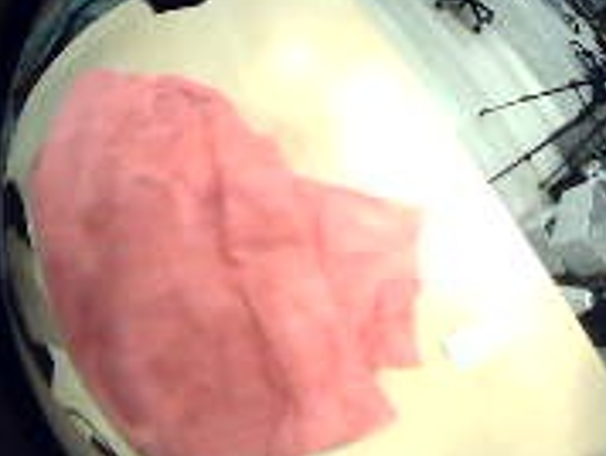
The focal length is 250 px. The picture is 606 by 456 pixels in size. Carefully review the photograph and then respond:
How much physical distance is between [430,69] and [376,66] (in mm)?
1388

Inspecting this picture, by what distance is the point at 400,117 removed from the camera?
272 mm

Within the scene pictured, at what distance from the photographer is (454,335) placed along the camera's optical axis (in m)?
0.212

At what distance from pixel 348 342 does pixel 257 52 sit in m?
0.309

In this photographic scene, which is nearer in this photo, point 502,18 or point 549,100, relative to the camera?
point 549,100

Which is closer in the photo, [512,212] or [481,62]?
[512,212]

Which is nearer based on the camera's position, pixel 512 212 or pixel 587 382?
pixel 587 382

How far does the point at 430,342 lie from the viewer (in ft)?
0.695

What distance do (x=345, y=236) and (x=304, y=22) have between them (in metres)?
0.293

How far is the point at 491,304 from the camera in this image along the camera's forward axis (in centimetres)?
21.8

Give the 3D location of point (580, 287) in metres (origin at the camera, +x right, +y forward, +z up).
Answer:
(1.174, 0.665, -0.334)

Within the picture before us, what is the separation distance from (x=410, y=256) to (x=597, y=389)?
38.9cm

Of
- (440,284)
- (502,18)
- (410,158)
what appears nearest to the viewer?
(440,284)

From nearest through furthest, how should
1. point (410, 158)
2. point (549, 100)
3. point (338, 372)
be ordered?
point (338, 372), point (410, 158), point (549, 100)

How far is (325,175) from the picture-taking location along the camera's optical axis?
24.7cm

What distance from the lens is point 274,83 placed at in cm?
27.4

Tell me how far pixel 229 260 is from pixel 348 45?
29.3 centimetres

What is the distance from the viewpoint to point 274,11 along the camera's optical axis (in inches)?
12.02

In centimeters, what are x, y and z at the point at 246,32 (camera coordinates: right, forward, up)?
(-9.8, 29.2, 22.8)

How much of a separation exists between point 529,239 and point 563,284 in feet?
0.976

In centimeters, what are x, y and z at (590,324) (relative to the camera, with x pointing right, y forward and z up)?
(121.6, 62.1, -53.8)

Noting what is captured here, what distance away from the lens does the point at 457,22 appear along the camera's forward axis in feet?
4.772

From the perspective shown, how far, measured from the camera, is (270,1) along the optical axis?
311 millimetres
